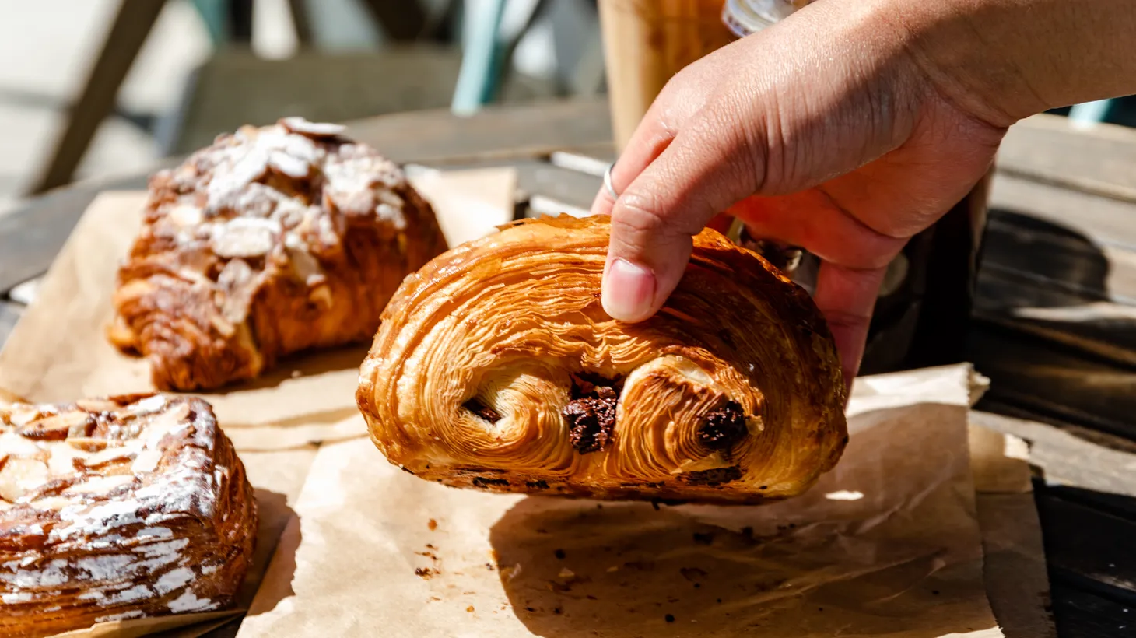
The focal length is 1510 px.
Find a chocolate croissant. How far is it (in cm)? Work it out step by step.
Position in the image: (599, 376)
Edge pixels: (367, 359), (841, 393)
Size in the image = √((841 − 367)² + (393 − 359)²) = 475 px
Physical size ≈ 11.5 cm
Distance from the camera = focal length × physical size ÷ size in the image = 1510 × 11.5 ÷ 475 = 36.6 cm
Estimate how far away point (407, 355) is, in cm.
36.6
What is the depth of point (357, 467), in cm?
43.4
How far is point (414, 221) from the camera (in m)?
0.515
